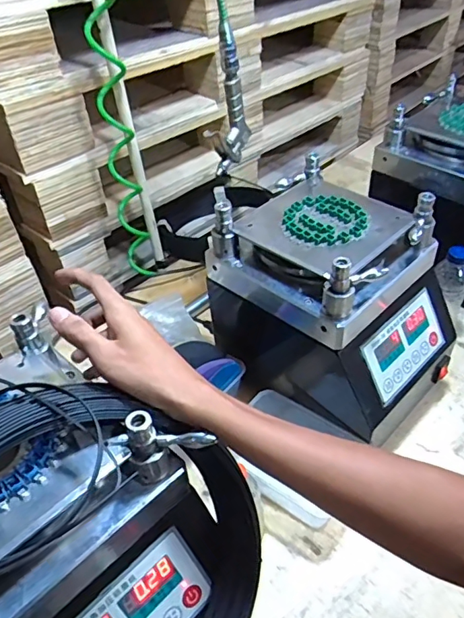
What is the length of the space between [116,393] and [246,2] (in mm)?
936

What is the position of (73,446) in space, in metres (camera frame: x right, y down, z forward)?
(-0.125, 0.110, 0.398)

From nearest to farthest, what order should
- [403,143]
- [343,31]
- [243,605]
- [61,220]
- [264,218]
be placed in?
[243,605], [264,218], [403,143], [61,220], [343,31]

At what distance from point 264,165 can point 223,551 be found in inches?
44.58

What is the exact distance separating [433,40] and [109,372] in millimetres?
1778

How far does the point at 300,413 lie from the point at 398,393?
132mm

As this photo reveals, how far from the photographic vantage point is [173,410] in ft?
1.305

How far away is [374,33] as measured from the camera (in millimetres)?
1407

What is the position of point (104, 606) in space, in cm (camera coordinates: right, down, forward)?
(-10.2, 24.0, 39.4)

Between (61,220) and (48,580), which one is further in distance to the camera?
(61,220)

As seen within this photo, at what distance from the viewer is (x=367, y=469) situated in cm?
36.3

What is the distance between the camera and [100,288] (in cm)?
44.9

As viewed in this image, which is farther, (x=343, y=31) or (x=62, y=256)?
(x=343, y=31)

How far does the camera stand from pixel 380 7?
134.0 centimetres

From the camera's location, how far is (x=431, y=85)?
5.769 ft

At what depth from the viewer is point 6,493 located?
0.368 m

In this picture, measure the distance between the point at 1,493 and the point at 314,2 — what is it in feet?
4.246

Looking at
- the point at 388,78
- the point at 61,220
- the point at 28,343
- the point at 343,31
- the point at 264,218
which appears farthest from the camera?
the point at 388,78

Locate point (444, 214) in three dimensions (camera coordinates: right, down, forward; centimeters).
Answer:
(34.5, -15.3, 80.2)

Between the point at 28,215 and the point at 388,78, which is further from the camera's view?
the point at 388,78

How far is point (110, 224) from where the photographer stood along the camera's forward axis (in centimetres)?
101.3

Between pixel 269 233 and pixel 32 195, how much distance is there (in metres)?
0.481

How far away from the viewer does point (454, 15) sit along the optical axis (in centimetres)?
165.4
